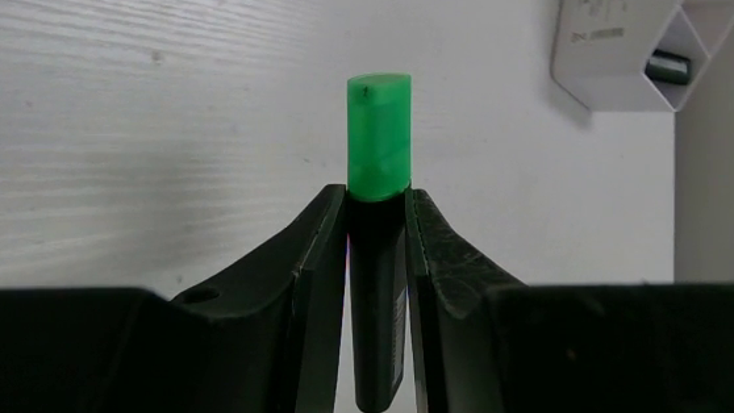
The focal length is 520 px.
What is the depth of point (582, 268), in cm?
45.9
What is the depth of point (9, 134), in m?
0.159
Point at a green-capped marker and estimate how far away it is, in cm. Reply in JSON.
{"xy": [379, 96], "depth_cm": 13.6}
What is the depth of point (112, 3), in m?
0.180
